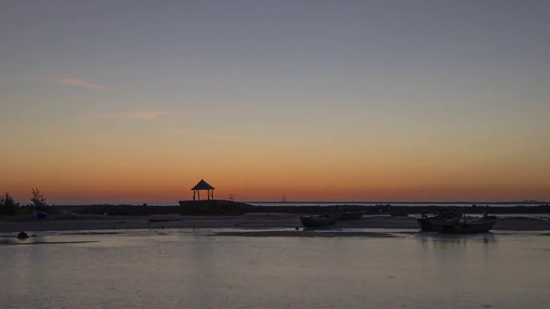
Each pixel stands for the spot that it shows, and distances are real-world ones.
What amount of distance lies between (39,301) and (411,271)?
1128 centimetres

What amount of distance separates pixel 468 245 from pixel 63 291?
801 inches

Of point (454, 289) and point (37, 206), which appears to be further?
point (37, 206)

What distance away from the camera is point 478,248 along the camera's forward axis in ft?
91.8

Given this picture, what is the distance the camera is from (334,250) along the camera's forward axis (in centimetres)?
2637

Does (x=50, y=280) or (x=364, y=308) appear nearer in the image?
(x=364, y=308)

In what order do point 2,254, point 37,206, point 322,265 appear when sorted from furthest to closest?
point 37,206 > point 2,254 > point 322,265

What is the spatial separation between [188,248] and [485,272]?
542 inches

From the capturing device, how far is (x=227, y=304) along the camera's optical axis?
13864 mm

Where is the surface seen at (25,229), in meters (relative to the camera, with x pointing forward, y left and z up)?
(42.25, 17.93, -5.37)

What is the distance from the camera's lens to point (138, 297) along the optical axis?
14.7 m

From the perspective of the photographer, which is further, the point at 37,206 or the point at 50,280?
the point at 37,206

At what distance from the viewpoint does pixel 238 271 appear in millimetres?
19311

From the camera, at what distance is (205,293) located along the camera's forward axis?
15281 millimetres

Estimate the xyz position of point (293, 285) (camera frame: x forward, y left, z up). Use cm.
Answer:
(1652, -50, -361)

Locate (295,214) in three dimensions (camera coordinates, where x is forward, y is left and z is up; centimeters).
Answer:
(7869, -261, -797)

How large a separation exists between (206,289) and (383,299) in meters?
4.68

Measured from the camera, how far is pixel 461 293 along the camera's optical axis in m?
15.3

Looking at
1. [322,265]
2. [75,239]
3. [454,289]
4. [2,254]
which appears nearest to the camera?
[454,289]

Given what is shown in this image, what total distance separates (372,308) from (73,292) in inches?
306

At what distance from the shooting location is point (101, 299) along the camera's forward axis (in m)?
14.4

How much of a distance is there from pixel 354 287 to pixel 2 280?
10306 millimetres

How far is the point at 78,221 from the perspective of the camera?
175ft
